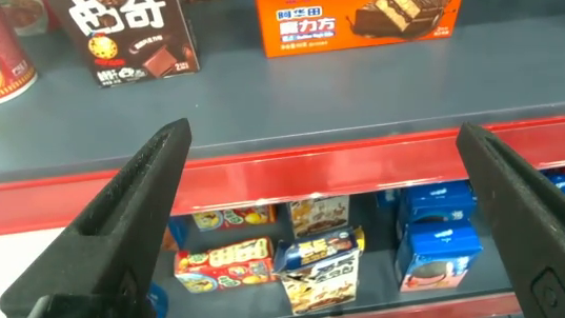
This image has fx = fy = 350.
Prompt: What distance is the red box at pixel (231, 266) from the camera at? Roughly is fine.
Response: ~541 millimeters

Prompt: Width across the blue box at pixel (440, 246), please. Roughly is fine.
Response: ~125 millimeters

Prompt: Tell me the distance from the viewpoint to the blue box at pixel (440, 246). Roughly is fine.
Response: ~507 millimeters

